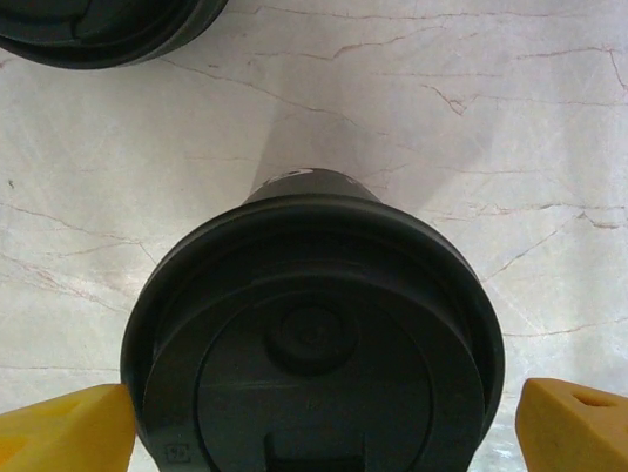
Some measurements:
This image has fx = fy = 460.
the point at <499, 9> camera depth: 0.181 m.
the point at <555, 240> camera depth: 0.214 m.
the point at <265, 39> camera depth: 0.183 m.
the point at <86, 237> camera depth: 0.209 m.
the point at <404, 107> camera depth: 0.193 m.
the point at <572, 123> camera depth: 0.196 m.
